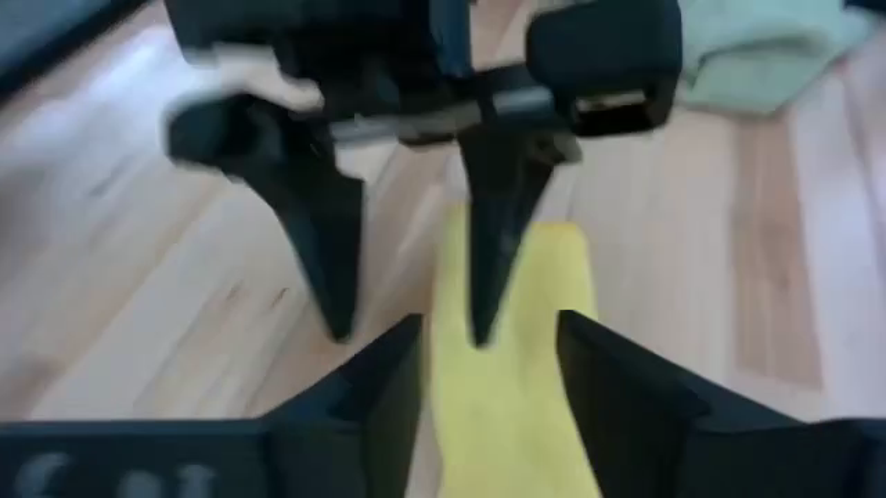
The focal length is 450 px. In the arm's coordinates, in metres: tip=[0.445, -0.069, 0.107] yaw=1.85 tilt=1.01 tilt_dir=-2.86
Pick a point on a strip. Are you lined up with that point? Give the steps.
Strip: pixel (505, 374)
Spot straight below the gripper: (475, 451)
Gap right in the picture ≈ 0.016 m
Gap up in the picture ≈ 0.035 m
Picture right, in the arm's axes = (cos(yaw), sin(yaw)) = (cos(1.85), sin(1.85)) = (-0.276, 0.961)
Picture up, in the arm's axes = (-sin(yaw), cos(yaw)) = (-0.961, -0.276)
Move = gap right · picture right + gap up · picture up = 0.016 · (-0.276, 0.961) + 0.035 · (-0.961, -0.276) = (-0.038, 0.006) m
Goal = tip + move = (0.445, -0.069) + (-0.038, 0.006) = (0.407, -0.063) m
Distance to move = √((-0.038)² + 0.006²) = 0.038 m
Lined up (within 0.02 m)? 0.038 ≥ 0.02, so no
